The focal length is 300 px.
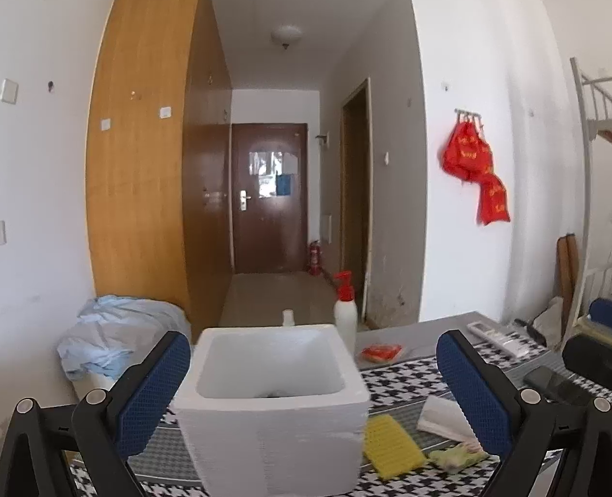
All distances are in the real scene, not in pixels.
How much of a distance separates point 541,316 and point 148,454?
2286 millimetres

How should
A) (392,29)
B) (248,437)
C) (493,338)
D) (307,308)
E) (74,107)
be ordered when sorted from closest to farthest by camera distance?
(248,437)
(493,338)
(74,107)
(392,29)
(307,308)

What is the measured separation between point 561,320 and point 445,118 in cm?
177.4

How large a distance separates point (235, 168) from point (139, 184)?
256.2 cm

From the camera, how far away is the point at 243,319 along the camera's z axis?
101.22 inches

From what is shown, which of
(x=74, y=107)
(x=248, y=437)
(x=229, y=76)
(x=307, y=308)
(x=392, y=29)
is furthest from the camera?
(x=229, y=76)

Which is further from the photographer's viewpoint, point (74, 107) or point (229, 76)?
point (229, 76)

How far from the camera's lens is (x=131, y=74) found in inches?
47.55

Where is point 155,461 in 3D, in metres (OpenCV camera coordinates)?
(-0.208, 0.292, 0.293)

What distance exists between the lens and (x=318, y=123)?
3.866m

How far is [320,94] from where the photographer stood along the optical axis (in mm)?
3791

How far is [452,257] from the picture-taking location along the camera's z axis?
1570mm

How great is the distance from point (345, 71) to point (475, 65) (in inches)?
60.98

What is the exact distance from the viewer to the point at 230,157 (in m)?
3.752

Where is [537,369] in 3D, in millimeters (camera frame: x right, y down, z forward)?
(461, 245, 427)

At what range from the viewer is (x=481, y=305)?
167.8 centimetres

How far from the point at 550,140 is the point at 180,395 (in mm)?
2566

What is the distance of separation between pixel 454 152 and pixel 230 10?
1960 mm

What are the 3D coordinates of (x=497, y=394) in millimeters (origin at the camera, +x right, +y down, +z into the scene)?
(55, 42, 65)

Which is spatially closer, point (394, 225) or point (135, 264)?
point (135, 264)

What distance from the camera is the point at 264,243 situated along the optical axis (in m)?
4.024

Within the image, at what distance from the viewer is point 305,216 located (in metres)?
4.061

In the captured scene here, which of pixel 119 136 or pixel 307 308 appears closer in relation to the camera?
pixel 119 136
